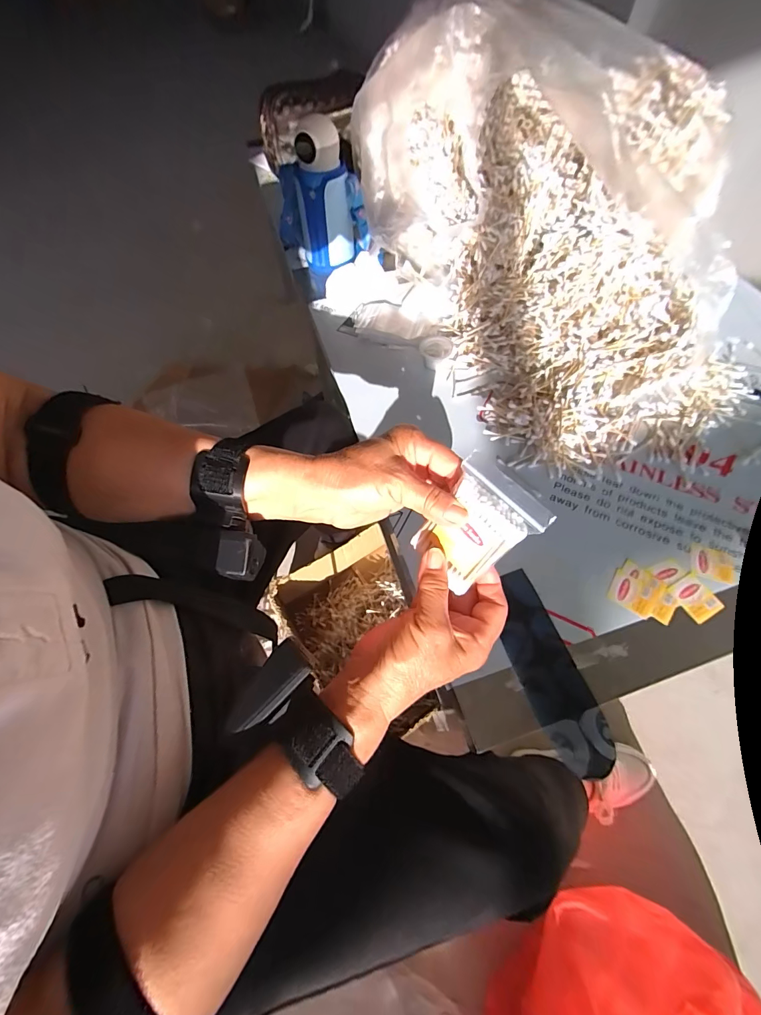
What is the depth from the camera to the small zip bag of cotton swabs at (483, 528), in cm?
26.8
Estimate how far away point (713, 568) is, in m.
0.430
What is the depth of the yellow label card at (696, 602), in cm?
41.2
